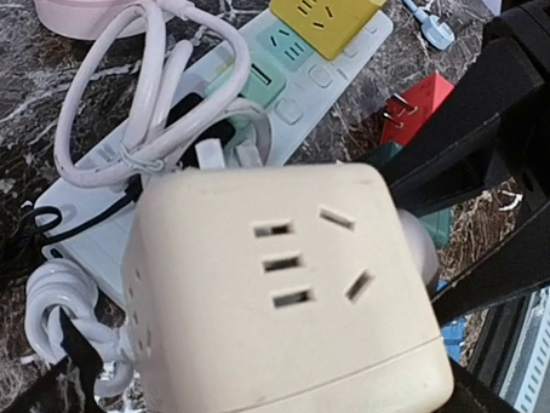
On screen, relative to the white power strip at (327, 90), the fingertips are lower.
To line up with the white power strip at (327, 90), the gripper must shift right.
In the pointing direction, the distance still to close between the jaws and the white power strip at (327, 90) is 8 in.
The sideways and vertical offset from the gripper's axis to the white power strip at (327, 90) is 2 in to the right and 1 in up.
